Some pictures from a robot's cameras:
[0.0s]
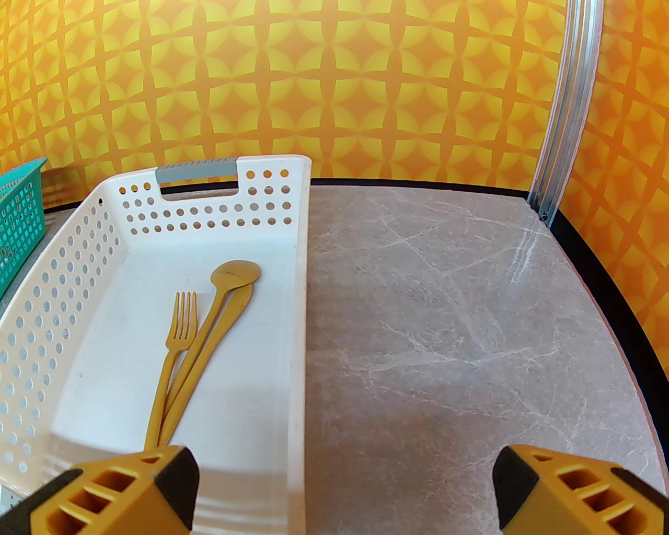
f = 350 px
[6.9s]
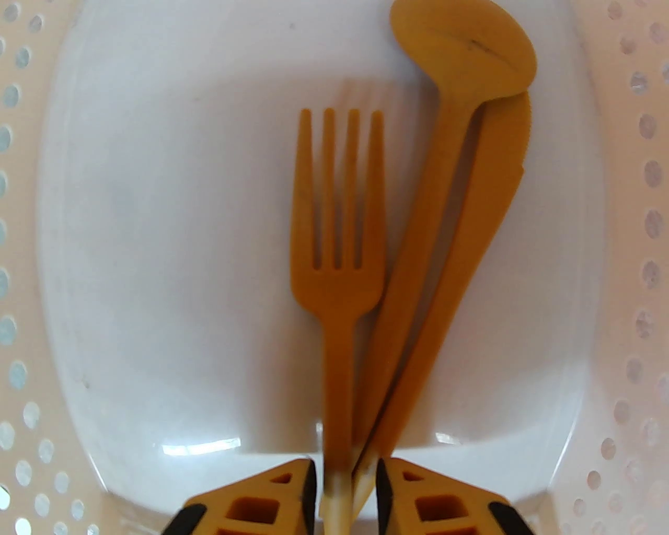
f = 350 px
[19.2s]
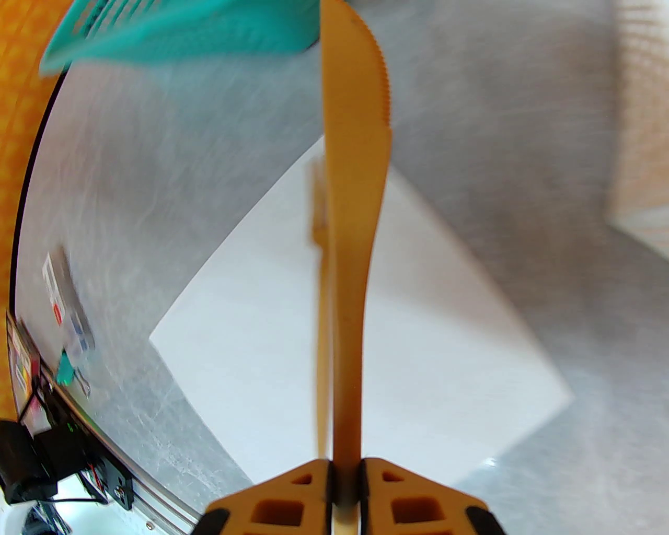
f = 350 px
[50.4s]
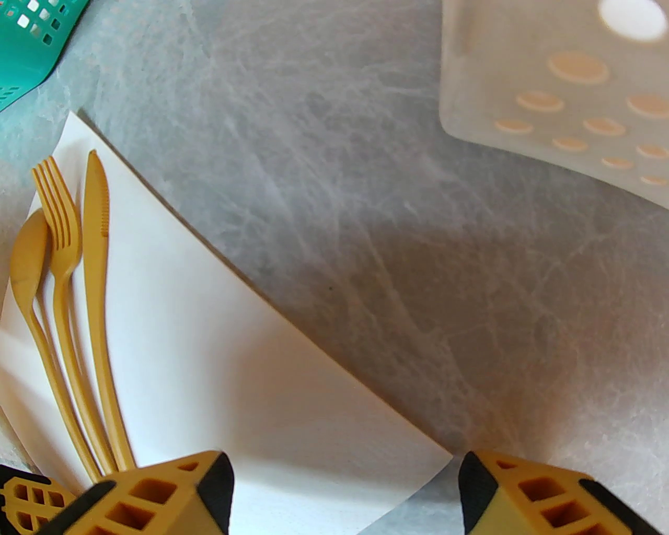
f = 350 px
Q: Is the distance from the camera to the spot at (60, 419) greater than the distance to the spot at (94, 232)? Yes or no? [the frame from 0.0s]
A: No.
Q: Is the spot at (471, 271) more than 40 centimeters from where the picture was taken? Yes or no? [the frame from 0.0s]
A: No.
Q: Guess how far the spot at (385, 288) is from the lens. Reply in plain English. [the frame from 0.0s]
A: The depth is 28 centimeters.
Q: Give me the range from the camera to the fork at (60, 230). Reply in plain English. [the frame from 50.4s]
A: The camera is 11 centimeters from the fork at (60, 230).
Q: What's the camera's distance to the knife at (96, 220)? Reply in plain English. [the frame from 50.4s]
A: Roughly 10 centimeters.
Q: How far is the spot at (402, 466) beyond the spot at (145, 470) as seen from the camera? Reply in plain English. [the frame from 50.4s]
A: Depth difference is 3 centimeters.
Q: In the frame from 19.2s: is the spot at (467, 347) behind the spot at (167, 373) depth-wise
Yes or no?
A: No.
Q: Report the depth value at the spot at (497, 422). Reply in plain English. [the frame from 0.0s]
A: It's roughly 20 centimeters from the lens.
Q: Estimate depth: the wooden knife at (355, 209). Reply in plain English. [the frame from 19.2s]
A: 7 centimeters, roughly.
